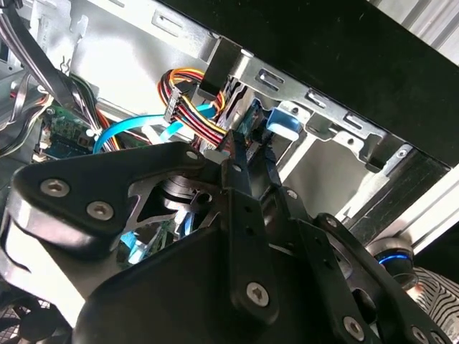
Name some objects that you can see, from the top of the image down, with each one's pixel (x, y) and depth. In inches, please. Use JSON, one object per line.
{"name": "multicolored wire bundle", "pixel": [84, 95], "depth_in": 8.7}
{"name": "multicolored wire bundle", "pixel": [34, 113], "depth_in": 11.0}
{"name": "blue flat cable", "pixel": [128, 124], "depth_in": 7.1}

